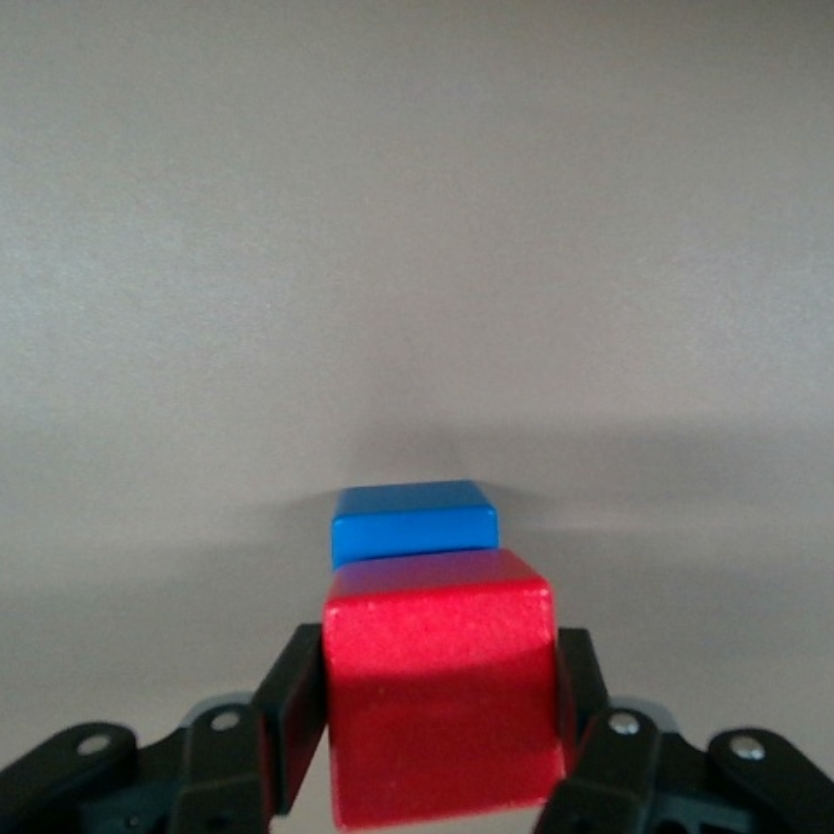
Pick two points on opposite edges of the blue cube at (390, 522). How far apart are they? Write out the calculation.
Real size ≈ 4.8 cm
Edges: (331, 531), (494, 508)
Size in pixels = √((494 − 331)² + (531 − 508)²) = 165 px
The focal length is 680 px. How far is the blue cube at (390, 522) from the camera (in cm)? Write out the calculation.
Distance = focal length × real size ÷ size in pixels = 680 × 4.8 ÷ 165 = 19.8 cm
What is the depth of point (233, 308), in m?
0.233
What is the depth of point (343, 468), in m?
0.243
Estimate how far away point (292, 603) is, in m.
0.244
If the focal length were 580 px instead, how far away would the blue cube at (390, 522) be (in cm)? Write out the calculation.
Distance = focal length × real size ÷ size in pixels = 580 × 4.8 ÷ 165 = 16.9 cm
